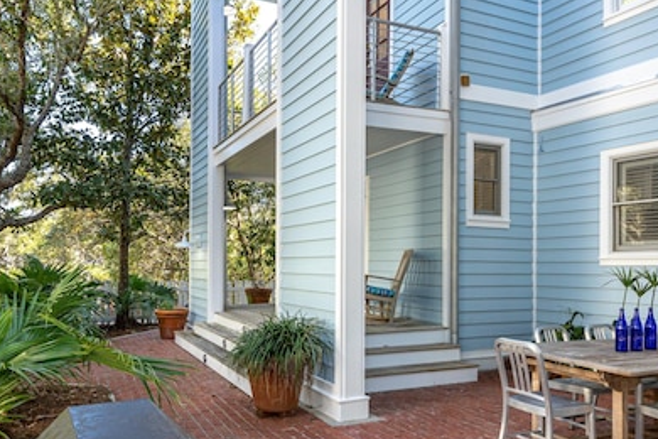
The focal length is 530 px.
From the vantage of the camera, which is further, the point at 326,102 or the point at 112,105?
the point at 112,105

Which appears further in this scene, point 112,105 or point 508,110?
point 112,105

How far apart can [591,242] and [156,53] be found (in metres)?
10.1

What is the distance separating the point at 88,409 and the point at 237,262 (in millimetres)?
16688

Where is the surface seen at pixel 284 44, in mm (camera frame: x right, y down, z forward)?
(-591, -2164, 6805)

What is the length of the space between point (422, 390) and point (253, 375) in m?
2.18

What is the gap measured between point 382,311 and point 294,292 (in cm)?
232

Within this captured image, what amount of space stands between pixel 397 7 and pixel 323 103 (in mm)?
4474

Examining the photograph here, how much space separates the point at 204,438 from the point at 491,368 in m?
4.33

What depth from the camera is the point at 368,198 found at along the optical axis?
31.1 ft

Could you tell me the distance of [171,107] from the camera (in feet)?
41.1

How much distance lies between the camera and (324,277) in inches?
214

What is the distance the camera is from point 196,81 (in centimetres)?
1122

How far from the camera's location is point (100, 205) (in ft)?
36.2

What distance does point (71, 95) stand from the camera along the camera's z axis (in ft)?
37.3

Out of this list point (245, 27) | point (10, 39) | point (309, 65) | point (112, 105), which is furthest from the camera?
point (245, 27)

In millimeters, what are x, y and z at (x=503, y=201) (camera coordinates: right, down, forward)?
(2369, -214, 7635)

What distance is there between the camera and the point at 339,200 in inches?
203

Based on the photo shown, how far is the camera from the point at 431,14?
8243 mm

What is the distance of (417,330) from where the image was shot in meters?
6.72

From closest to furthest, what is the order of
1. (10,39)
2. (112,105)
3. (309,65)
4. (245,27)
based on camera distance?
(309,65)
(10,39)
(112,105)
(245,27)

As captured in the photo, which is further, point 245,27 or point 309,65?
point 245,27

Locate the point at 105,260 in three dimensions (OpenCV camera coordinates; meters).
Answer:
(-8.53, 1.57, 19.19)
